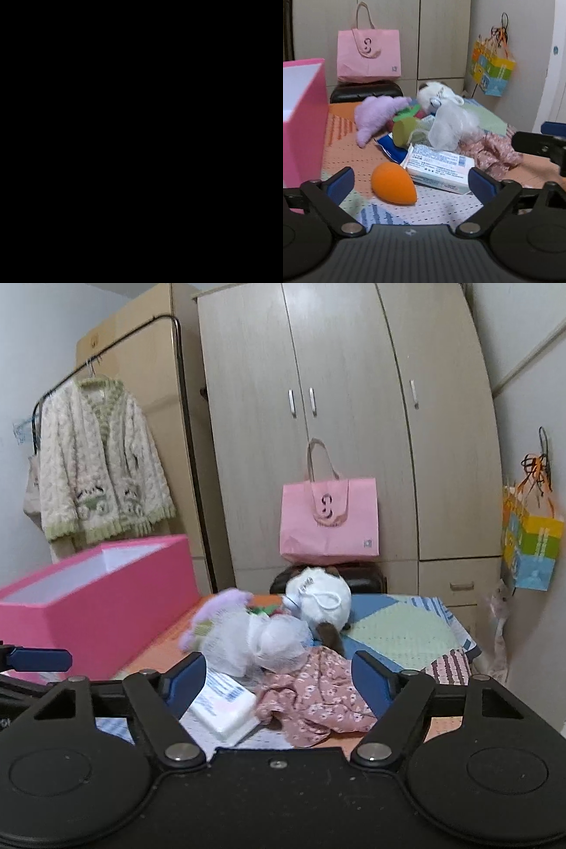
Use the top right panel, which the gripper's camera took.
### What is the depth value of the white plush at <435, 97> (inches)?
13.1

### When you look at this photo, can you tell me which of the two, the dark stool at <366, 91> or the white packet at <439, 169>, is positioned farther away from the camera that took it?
dark stool

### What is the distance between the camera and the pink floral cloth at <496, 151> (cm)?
23.8

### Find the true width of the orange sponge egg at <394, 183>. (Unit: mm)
44

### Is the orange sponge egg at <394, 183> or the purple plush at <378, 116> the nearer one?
orange sponge egg

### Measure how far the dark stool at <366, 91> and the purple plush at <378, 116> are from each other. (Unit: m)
0.654

